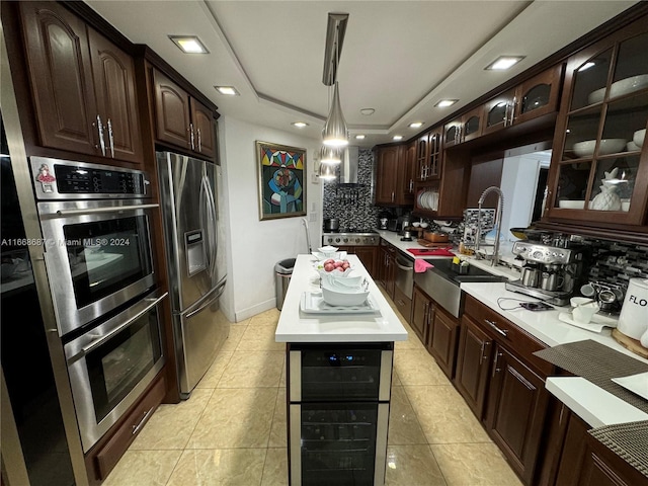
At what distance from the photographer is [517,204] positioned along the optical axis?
2.36 m

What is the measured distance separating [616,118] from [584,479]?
155 cm

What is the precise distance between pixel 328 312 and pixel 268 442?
1.01 m

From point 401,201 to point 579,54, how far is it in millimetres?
2686

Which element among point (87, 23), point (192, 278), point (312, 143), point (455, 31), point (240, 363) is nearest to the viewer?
point (87, 23)

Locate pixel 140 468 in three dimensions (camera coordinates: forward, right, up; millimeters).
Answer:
(1413, -1037, -1271)

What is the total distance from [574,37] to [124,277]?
278 centimetres

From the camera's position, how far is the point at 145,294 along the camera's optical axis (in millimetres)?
1558

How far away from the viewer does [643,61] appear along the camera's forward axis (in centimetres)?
113

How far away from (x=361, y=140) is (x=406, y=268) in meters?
2.23

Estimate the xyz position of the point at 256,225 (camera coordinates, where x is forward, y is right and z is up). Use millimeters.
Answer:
(3121, -839, 221)

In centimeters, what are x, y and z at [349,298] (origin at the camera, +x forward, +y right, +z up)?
(130, 13, -29)

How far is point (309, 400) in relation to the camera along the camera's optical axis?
46.8 inches

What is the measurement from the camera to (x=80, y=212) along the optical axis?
1075 mm

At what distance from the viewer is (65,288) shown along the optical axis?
1.05 m

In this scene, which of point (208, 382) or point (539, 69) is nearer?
point (539, 69)

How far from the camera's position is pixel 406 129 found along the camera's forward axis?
128 inches

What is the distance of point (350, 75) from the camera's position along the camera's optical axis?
6.64ft

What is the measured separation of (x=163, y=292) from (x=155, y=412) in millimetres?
897

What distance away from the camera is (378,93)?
2.37 m

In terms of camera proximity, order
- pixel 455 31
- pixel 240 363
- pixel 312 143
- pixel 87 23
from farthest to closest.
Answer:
pixel 312 143
pixel 240 363
pixel 455 31
pixel 87 23

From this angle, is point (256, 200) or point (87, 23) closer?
point (87, 23)
